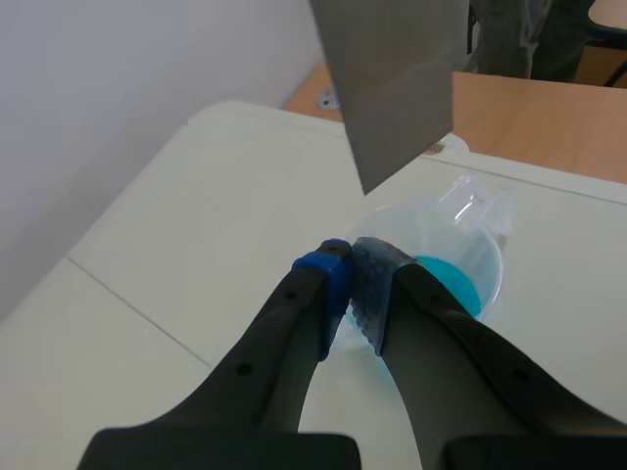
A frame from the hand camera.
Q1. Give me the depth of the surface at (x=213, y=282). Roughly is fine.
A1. about 35 cm

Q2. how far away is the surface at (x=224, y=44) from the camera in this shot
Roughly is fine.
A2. about 68 cm

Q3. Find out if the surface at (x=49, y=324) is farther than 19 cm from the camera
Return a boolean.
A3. true

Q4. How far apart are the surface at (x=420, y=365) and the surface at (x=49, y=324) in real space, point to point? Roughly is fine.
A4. about 41 cm

